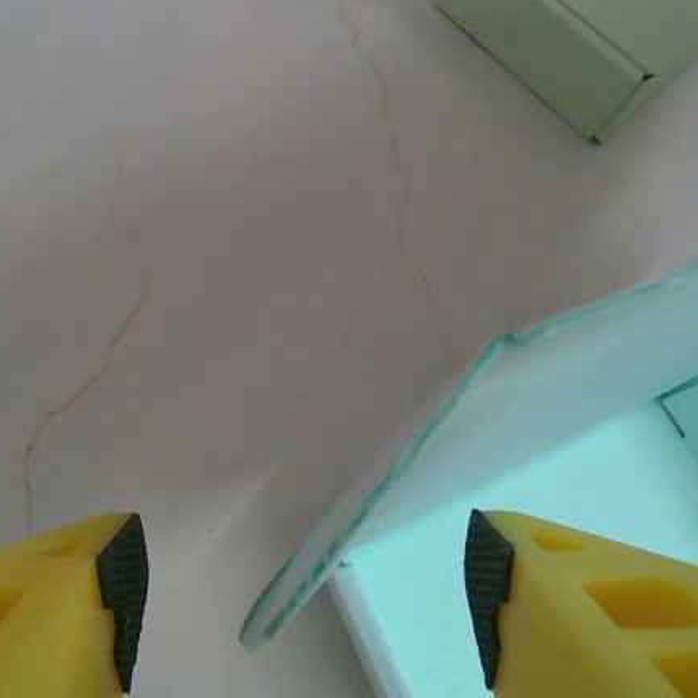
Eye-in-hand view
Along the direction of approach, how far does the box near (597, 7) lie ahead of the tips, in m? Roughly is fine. 0.22 meters
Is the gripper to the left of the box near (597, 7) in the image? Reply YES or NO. YES
